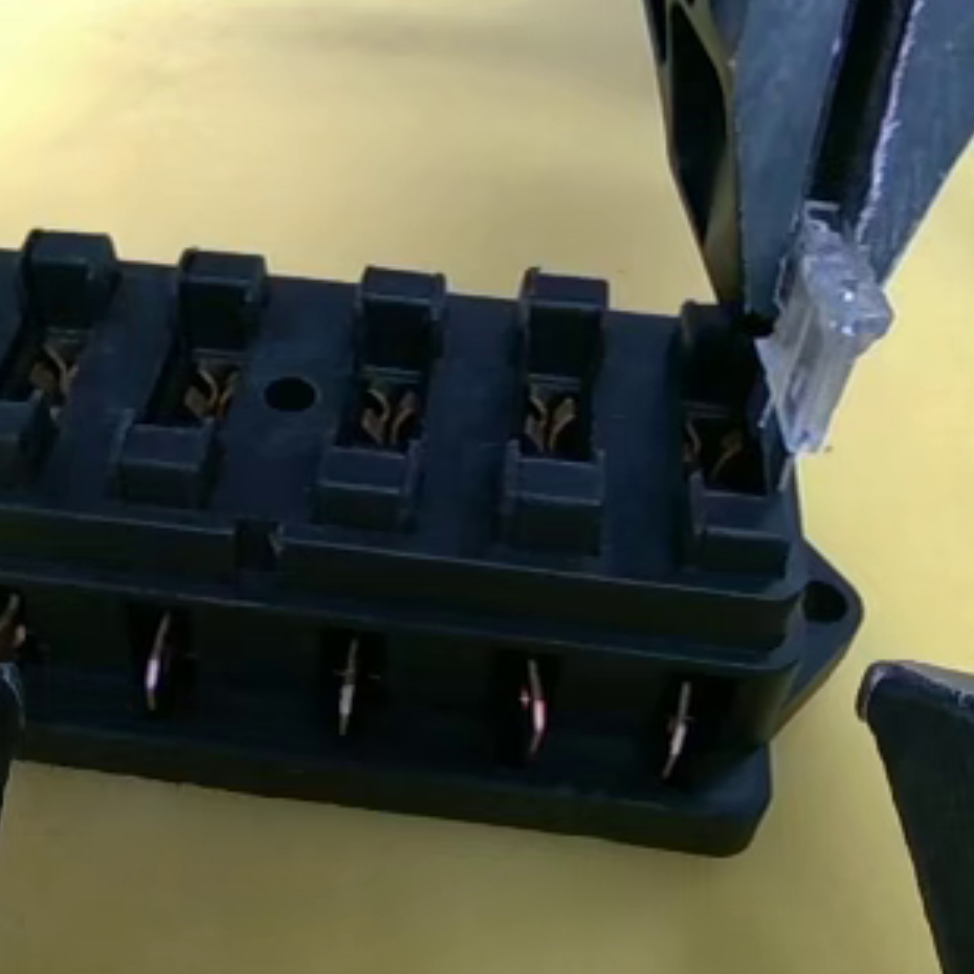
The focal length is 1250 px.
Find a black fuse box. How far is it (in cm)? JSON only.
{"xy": [406, 545], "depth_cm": 10.3}
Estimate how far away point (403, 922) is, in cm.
11.2
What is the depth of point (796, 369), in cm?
10.1
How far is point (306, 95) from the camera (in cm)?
19.5
